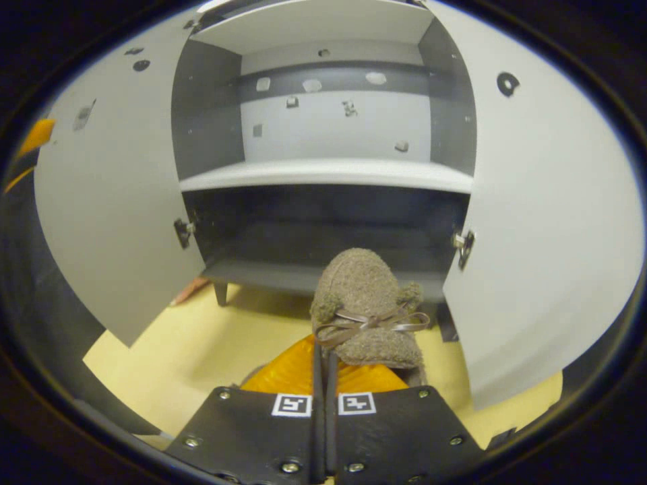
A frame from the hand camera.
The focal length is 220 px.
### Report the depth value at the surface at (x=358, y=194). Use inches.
About 21.5 inches.

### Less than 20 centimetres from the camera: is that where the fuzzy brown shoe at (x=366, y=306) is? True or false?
True.

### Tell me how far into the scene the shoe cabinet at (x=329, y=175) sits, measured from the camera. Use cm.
About 26.0 centimetres.

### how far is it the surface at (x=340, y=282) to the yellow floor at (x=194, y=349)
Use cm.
About 39.7 centimetres.

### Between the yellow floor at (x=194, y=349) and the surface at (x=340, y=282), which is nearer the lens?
The surface at (x=340, y=282).

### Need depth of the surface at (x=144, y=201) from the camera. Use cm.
About 23.7 centimetres.

